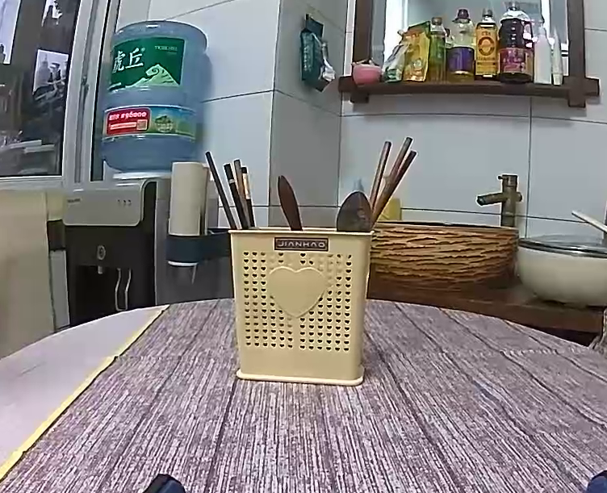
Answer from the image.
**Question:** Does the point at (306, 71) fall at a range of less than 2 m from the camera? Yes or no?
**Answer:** Yes.

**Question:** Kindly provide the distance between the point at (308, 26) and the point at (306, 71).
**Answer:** 0.15 m.

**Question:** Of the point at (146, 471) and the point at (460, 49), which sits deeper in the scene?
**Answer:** The point at (460, 49).

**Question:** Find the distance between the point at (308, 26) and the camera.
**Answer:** 1.34 m.

